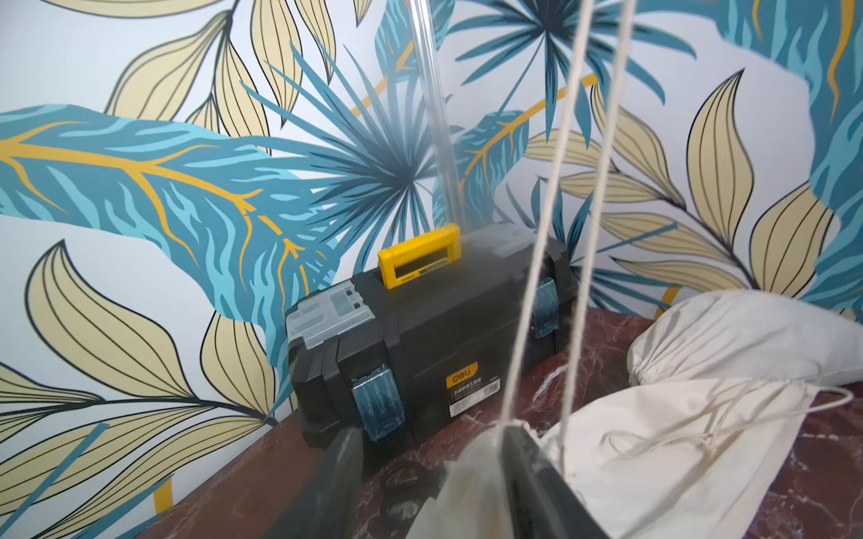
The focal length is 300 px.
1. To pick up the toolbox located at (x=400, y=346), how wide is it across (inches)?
Somewhere near 11.7 in.
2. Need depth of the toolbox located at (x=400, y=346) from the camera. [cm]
34.1 cm, roughly.
